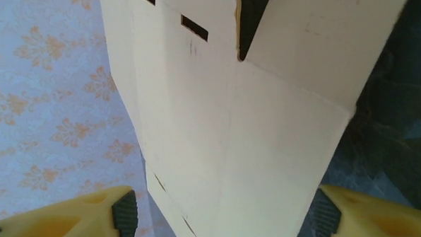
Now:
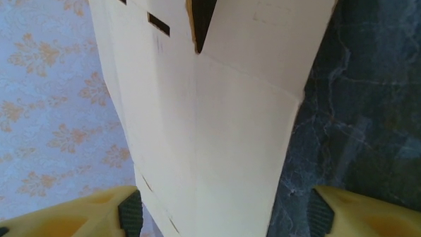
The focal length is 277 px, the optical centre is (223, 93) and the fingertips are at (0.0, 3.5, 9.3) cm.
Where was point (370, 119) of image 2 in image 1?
[409, 120]
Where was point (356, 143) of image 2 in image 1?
[392, 143]
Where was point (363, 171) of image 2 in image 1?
[398, 170]
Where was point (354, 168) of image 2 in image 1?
[388, 166]
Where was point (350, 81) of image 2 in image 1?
[391, 84]
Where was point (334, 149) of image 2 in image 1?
[368, 149]
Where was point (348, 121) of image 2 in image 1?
[385, 122]
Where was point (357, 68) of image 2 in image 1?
[400, 72]
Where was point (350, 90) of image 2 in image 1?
[390, 93]
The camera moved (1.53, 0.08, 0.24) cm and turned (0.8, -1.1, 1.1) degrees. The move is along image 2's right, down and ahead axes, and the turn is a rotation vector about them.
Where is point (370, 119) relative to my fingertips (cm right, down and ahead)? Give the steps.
In image 1: (409, 120)
Lens distortion: small
Corrected for the turn = (409, 120) rotated by (-0.8, 1.1, -1.1) degrees = (418, 121)
Parallax in x = 418 - 370 = 48 px
Pixels from centre = 418 - 223 = 195 px
Depth = (focal length × move right - pixels from centre × move ahead) / parallax = (277 × 1.53 - 195 × 0.24) / 48 = (423.81 - 46.8) / 48 = 377.01 / 48 = 7.9 cm
Right of the camera = (x - centre x) × depth / focal length = (370 - 223) × 7.9 / 277 = 4.2 cm
Down from the camera = (y - centre y) × depth / focal length = (119 - 93) × 7.9 / 277 = 0.7 cm
From the fingertips = (right, down, depth) - fingertips = (4.2, 0.7, 7.9) - (0.0, 3.5, 9.3) = (4.2, -2.8, -1.4) cm
Between the fingers? no
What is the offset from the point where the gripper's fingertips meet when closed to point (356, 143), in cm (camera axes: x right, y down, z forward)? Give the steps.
In image 1: (392, 143)
Lens distortion: small
Corrected for the turn = (392, 143) rotated by (-0.8, 1.1, -1.1) degrees = (401, 144)
Parallax in x = 401 - 356 = 45 px
Pixels from centre = 401 - 223 = 178 px
Depth = (focal length × move right - pixels from centre × move ahead) / parallax = (277 × 1.53 - 178 × 0.24) / 45 = (423.81 - 42.72) / 45 = 381.09 / 45 = 8.5 cm
Right of the camera = (x - centre x) × depth / focal length = (356 - 223) × 8.5 / 277 = 4.1 cm
Down from the camera = (y - centre y) × depth / focal length = (143 - 93) × 8.5 / 277 = 1.5 cm
From the fingertips = (right, down, depth) - fingertips = (4.1, 1.5, 8.5) - (0.0, 3.5, 9.3) = (4.1, -2.0, -0.8) cm
Between the fingers? no
